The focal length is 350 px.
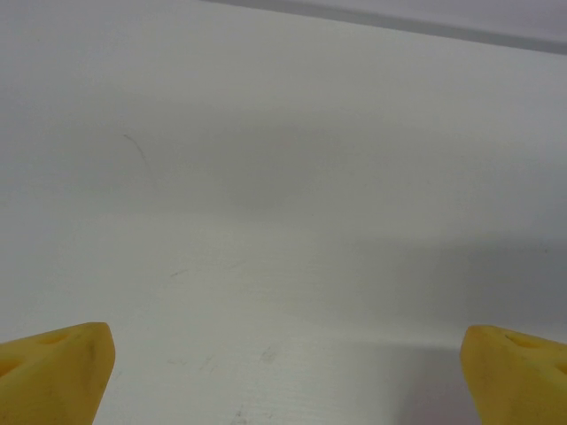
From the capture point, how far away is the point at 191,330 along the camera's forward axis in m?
0.281

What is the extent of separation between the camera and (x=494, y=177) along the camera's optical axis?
0.368 m

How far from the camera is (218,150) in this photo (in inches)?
13.54

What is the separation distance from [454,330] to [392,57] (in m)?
0.311

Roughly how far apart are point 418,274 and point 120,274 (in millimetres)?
264

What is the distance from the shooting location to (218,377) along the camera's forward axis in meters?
0.270

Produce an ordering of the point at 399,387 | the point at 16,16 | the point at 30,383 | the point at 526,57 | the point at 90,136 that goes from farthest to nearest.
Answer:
the point at 526,57, the point at 16,16, the point at 90,136, the point at 399,387, the point at 30,383

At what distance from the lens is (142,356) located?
0.270m

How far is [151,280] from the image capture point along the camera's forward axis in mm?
292

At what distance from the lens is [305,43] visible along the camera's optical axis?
40.9cm

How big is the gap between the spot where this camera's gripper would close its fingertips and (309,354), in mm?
208

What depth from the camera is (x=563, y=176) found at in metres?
0.378

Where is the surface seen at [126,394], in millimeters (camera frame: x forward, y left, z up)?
(259, 116, -137)

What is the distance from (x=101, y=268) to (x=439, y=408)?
302 mm

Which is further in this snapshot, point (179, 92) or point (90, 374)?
point (179, 92)

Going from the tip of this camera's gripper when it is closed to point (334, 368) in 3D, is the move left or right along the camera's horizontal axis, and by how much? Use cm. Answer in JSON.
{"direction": "right", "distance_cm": 4.2}

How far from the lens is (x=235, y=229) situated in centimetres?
31.6

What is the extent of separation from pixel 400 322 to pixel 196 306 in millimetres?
176

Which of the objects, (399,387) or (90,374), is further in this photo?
(399,387)

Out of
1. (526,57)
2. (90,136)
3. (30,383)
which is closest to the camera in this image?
(30,383)

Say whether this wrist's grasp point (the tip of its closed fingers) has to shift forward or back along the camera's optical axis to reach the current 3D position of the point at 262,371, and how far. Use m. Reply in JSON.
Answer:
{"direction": "forward", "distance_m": 0.182}

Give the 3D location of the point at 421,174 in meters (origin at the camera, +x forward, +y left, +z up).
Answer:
(0.359, -0.146, 0.039)

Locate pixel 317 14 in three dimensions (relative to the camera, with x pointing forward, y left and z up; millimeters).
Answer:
(431, -46, 247)

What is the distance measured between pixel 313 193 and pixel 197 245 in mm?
120

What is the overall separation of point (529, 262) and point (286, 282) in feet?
0.787

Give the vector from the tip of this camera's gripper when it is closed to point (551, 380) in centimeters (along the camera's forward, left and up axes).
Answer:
(-3.0, -4.8, 0.4)

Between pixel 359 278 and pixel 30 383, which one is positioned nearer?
pixel 30 383
